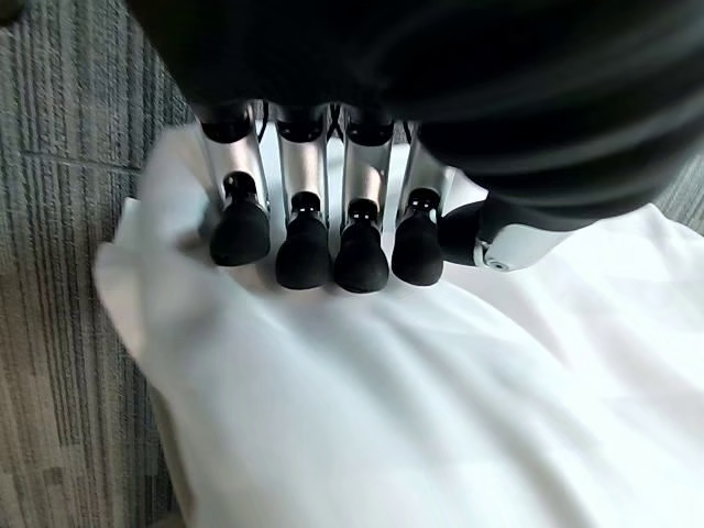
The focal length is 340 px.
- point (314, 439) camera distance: 110 mm.
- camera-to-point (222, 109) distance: 103 mm.
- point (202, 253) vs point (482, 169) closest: Point (482, 169).
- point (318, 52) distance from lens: 60 mm.
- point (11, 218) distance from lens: 330 mm.
